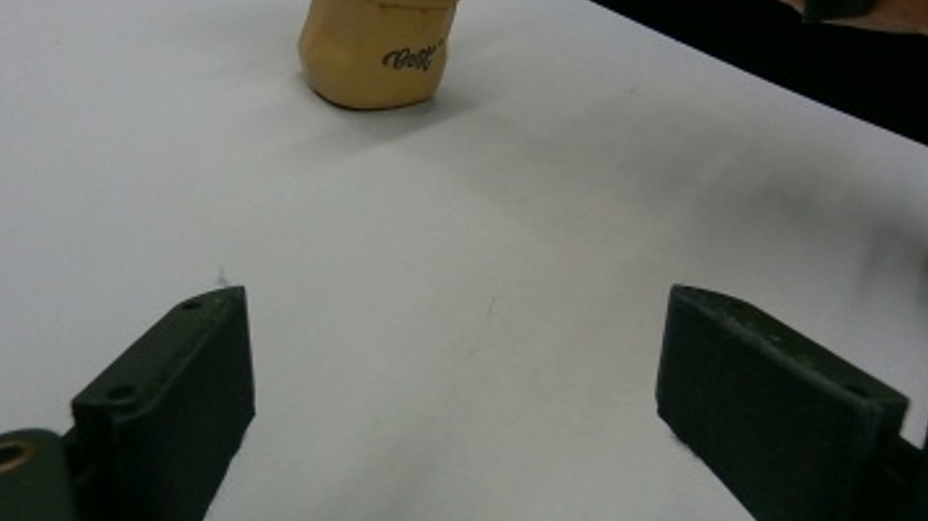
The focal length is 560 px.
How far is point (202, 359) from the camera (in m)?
0.077
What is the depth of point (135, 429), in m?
0.062
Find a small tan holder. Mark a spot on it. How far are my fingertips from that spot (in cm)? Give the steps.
Where the fingertips would meet: pixel (460, 316), depth ≈ 11.4 cm
Small tan holder: pixel (380, 39), depth ≈ 28.7 cm
Forward = object depth - fingertip depth = 28.7 - 11.4 = 17.3 cm
Right of the fingertips ≈ -2.6 cm
Down from the fingertips ≈ -13.0 cm
Total distance = √(forward² + right² + down²) = √(17.3² + (-2.6)² + (-13.0)²) = 21.8 cm
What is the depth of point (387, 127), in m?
0.311
